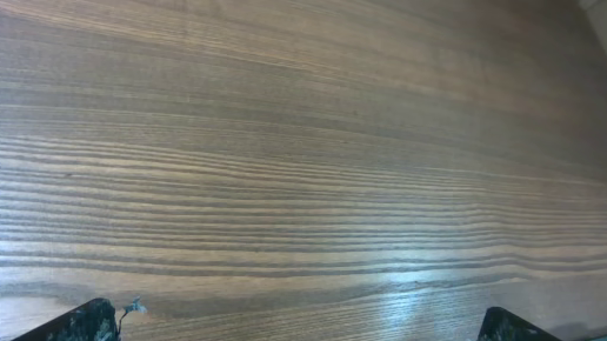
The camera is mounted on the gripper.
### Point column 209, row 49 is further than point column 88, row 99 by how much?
7.9 centimetres

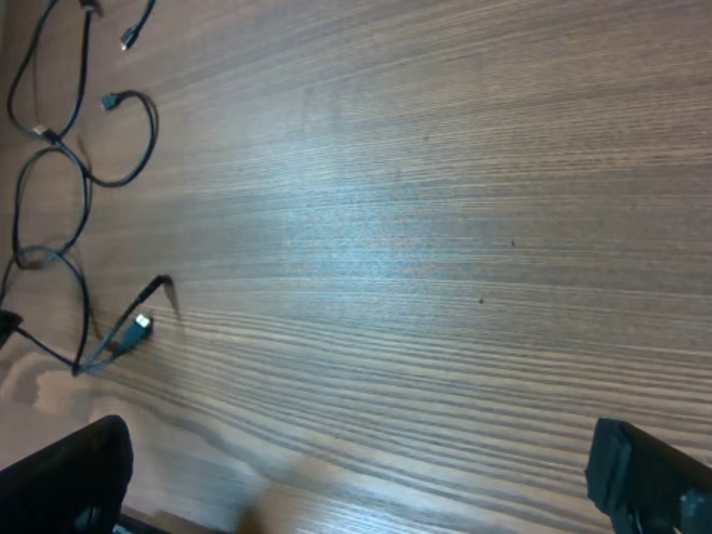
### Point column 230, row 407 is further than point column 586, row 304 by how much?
14.9 centimetres

